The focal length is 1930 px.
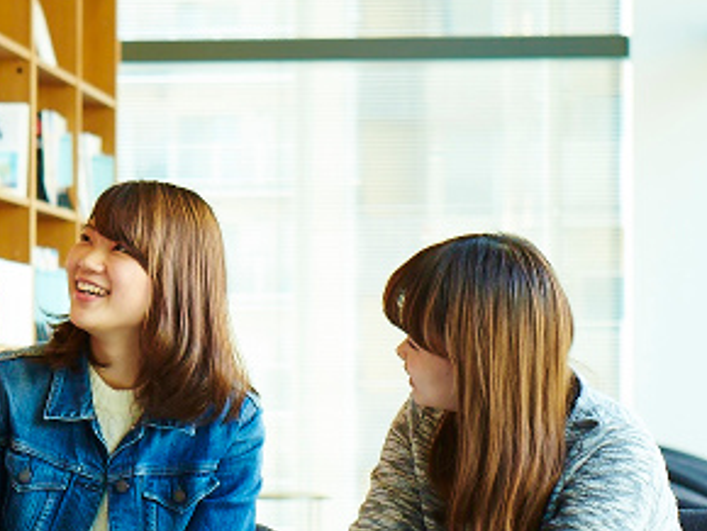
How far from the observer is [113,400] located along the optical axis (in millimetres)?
2644

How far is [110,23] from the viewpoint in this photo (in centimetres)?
671

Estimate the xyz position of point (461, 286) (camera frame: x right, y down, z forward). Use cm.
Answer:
(13, 3, 241)

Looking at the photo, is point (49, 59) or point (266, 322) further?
point (266, 322)

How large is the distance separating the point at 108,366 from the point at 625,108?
590cm

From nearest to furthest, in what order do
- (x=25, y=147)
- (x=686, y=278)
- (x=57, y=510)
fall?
1. (x=57, y=510)
2. (x=25, y=147)
3. (x=686, y=278)

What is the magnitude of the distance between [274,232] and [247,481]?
232 inches

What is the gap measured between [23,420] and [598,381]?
5.86 meters

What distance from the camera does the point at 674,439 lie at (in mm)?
7825

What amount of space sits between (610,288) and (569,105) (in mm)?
802

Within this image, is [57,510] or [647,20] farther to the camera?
[647,20]

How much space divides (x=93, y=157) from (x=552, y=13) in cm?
262

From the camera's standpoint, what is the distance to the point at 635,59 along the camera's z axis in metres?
7.96

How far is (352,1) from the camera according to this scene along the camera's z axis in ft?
27.9

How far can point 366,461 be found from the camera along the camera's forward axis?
853 centimetres

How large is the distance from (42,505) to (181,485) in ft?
0.62

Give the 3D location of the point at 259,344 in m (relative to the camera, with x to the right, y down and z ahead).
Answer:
(-0.42, 0.35, 8.55)

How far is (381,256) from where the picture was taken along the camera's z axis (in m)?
8.50

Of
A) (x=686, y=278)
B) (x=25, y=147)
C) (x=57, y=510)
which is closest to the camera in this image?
(x=57, y=510)

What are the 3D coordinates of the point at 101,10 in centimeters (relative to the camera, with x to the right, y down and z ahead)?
(-88, -89, 671)

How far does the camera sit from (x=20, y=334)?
5636 millimetres

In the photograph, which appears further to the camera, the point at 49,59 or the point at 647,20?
the point at 647,20

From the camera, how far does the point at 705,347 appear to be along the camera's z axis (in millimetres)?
7803
